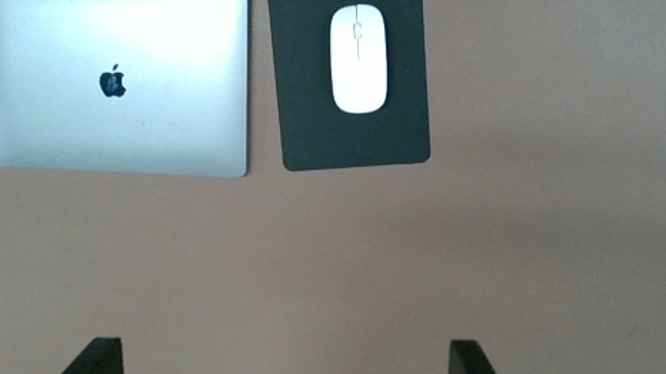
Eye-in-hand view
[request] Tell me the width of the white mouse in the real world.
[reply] Approx. 0.058 m.
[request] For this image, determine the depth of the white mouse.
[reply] Approx. 0.573 m.
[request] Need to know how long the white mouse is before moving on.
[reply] Approx. 0.113 m.
